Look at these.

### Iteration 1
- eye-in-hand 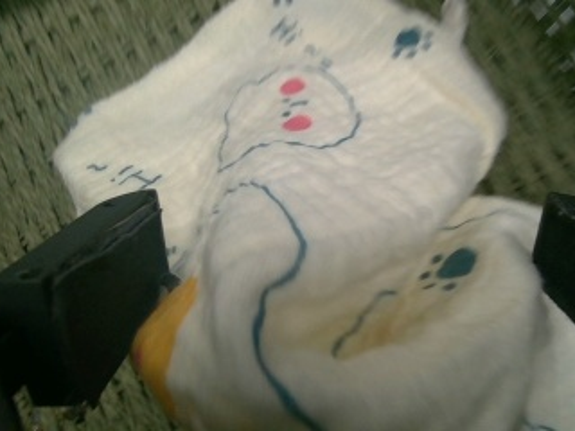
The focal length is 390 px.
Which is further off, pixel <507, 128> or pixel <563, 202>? pixel <507, 128>

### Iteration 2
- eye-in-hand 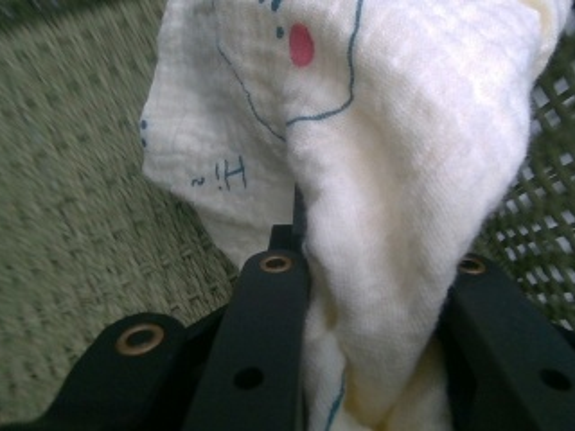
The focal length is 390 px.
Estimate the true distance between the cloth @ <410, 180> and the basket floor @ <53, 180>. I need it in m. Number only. 0.191
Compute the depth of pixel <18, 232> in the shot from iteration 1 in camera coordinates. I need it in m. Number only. 0.170
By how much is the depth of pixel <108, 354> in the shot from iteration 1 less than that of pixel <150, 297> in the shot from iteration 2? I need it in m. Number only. 0.120
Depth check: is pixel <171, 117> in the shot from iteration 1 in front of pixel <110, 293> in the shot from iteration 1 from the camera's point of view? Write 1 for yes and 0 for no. 0
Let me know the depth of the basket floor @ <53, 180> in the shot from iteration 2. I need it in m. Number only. 0.203
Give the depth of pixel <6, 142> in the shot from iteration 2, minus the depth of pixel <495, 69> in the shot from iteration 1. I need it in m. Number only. 0.052
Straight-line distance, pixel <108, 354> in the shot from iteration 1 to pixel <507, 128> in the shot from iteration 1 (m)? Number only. 0.154
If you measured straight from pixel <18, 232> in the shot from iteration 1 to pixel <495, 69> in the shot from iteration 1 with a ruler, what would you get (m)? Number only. 0.208
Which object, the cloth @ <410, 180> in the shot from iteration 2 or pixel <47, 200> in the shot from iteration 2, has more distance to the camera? pixel <47, 200> in the shot from iteration 2
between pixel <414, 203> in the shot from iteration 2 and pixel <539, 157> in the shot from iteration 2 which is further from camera pixel <539, 157> in the shot from iteration 2
